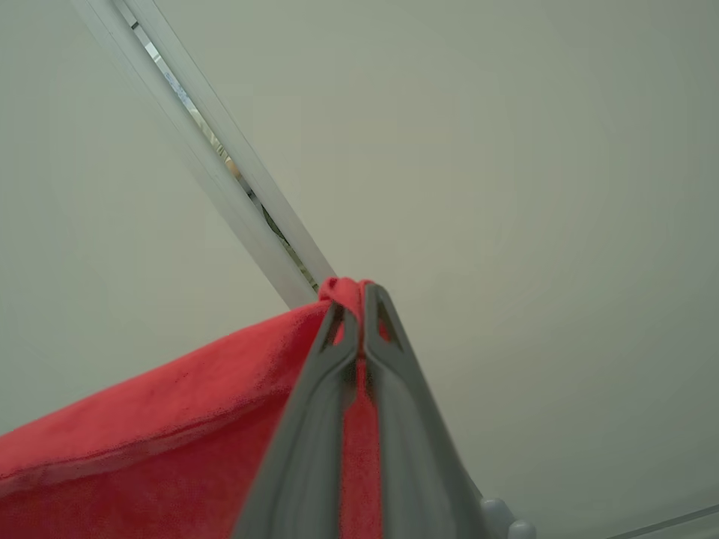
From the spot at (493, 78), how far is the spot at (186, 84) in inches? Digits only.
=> 13.6
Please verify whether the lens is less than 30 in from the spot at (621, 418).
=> Yes.
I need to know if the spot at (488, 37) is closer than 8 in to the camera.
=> No.
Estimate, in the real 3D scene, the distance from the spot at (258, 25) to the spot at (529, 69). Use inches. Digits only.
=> 11.6
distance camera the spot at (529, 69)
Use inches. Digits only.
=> 15.2
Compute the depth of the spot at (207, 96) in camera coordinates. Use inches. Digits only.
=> 16.6
